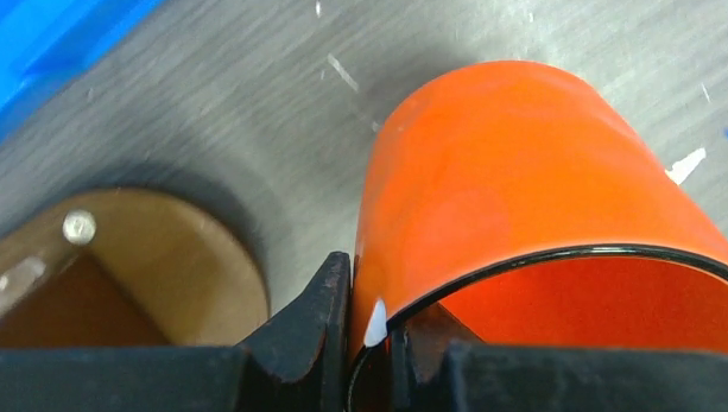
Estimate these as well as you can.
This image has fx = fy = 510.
Input: Estimate the camera's range to point (347, 160). [cm] Round it.
Output: Approximately 21 cm
Input: Point (221, 122) is how far from the camera in cm? Round it.
Output: Approximately 20 cm
Input: Pick the nearer of point (152, 319) and point (412, 327).
Output: Point (412, 327)
Input: Estimate the true distance between point (366, 317) and point (152, 319). [cm] Round it.
Output: Approximately 13 cm
